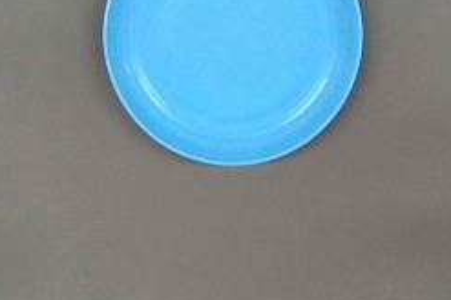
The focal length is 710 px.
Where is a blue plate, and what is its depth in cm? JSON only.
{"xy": [232, 11], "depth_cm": 54.8}
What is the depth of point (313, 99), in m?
0.559
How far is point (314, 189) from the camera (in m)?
0.586
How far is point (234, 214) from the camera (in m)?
0.593
